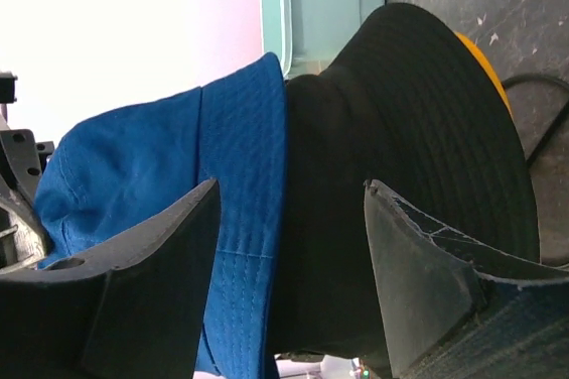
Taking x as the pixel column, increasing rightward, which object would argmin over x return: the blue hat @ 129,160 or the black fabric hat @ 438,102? the blue hat
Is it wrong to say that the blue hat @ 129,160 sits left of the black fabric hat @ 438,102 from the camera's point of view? no
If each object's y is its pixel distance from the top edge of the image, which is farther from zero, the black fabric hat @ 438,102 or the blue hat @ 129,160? the blue hat
